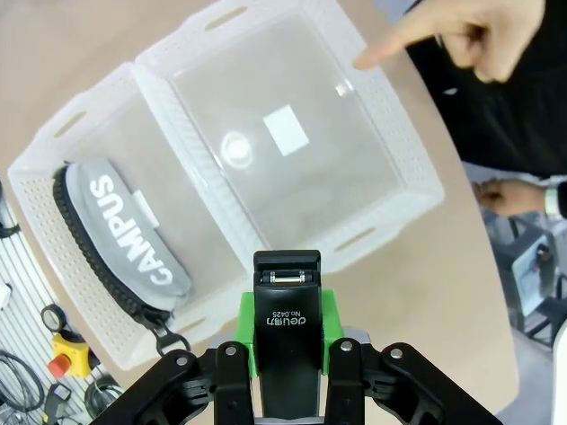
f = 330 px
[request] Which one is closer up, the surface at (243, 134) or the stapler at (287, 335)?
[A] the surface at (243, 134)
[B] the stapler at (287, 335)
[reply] [B] the stapler at (287, 335)
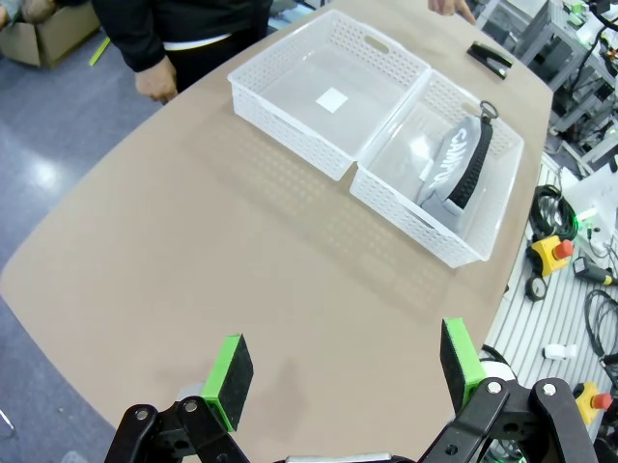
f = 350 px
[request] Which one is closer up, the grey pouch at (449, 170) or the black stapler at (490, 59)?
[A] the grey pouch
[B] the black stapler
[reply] [A] the grey pouch
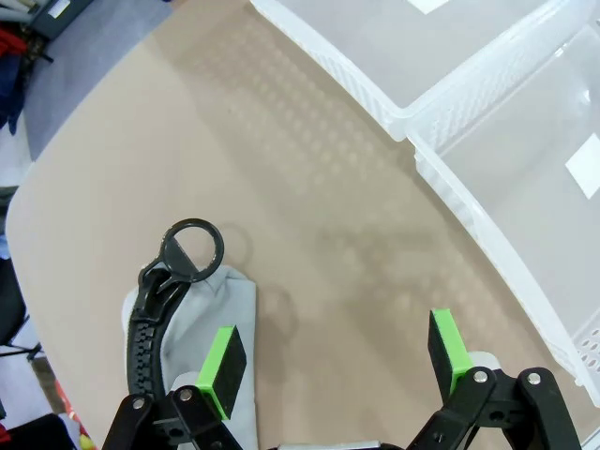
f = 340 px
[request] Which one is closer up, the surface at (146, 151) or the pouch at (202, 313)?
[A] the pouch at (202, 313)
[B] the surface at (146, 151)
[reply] [A] the pouch at (202, 313)
